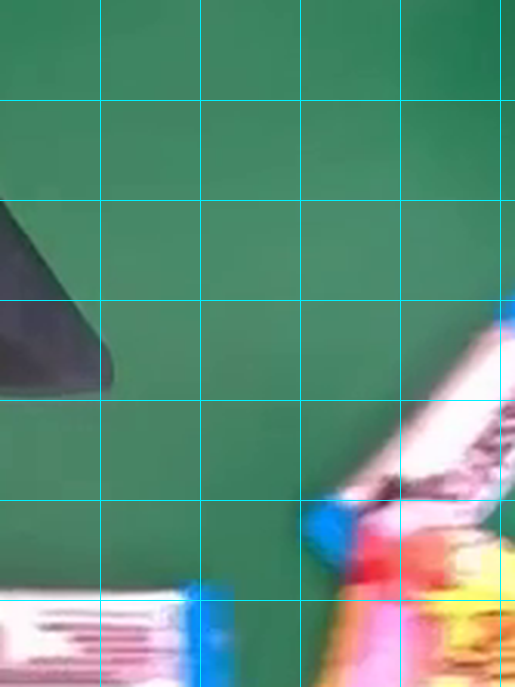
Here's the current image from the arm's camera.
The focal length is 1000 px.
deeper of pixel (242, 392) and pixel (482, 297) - Pixel (482, 297)
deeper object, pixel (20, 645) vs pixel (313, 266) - Pixel (313, 266)
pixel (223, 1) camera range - 28.9 centimeters
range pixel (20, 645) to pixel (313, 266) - 12.4 centimeters
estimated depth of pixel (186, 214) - 25.6 centimeters
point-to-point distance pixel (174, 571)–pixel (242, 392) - 4.8 centimeters
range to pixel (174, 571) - 21.7 centimeters
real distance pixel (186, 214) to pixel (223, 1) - 6.9 centimeters
